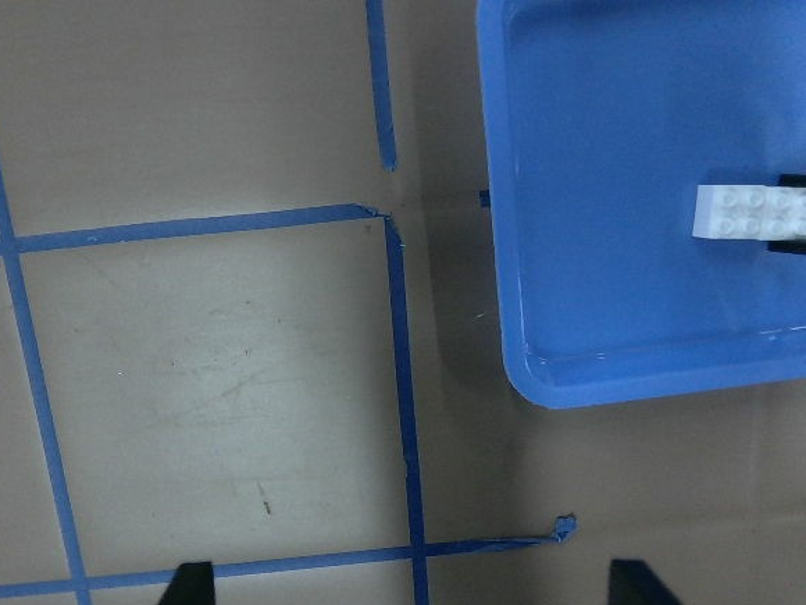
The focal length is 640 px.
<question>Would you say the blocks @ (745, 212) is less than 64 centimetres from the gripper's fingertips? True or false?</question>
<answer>True.</answer>
